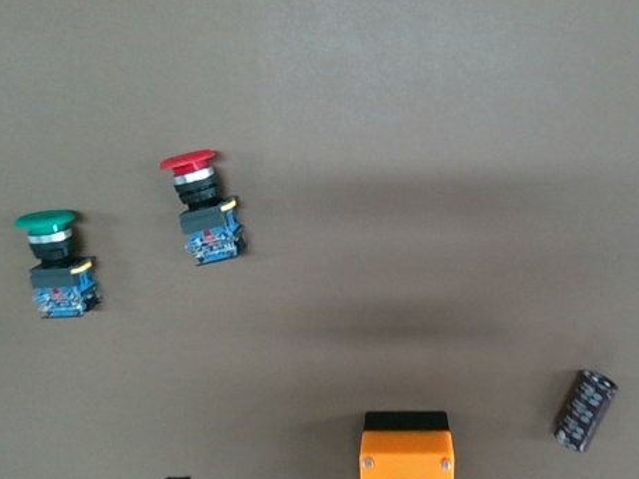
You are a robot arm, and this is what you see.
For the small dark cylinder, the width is 33 millimeters.
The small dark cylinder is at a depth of 436 millimeters.
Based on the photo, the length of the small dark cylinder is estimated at 67 millimeters.
